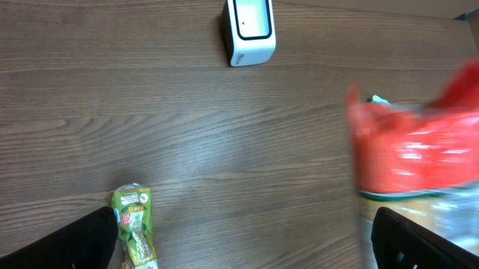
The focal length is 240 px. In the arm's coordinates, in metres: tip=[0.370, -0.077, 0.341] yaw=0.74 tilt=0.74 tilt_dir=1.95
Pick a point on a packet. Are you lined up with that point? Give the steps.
Packet: at (130, 198)
Going straight down, the gripper lands at: (175, 197)
Gap right in the picture ~ -0.069 m
Gap up in the picture ~ -0.001 m
Picture right, in the arm's axes = (cos(yaw), sin(yaw)) = (cos(0.74), sin(0.74)) = (0.738, 0.674)
Picture up, in the arm's axes = (-sin(yaw), cos(yaw)) = (-0.674, 0.738)
Move = gap right * picture right + gap up * picture up = -0.069 * (0.738, 0.674) + (-0.001) * (-0.674, 0.738) = (-0.050, -0.047) m
Goal = tip + move = (0.370, -0.077) + (-0.050, -0.047) = (0.320, -0.124) m
Length of the move = sqrt((-0.050)**2 + (-0.047)**2) = 0.069 m
Lined up (within 0.02 m)? 0.069 >= 0.02, so no
